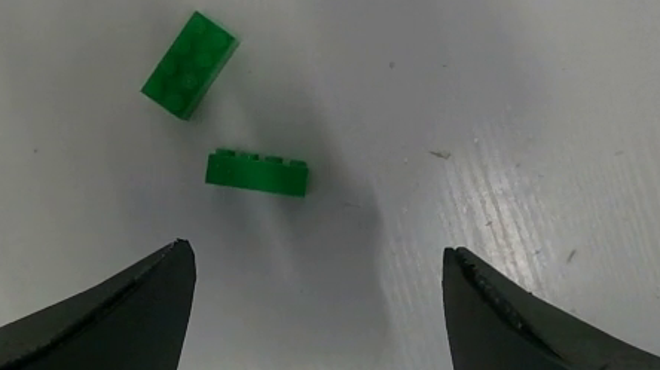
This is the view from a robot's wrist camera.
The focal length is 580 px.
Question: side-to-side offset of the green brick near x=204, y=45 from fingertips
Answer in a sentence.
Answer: Laterally, the green brick near x=204, y=45 lies away from the gripper tips by 4 cm left.

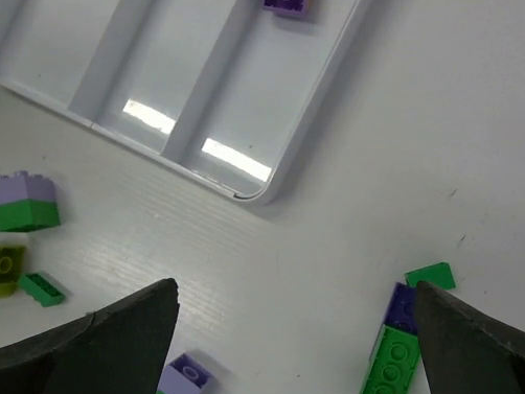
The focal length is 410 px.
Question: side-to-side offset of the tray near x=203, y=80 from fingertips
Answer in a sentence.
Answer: Laterally, the tray near x=203, y=80 lies away from the gripper tips by 7 cm left.

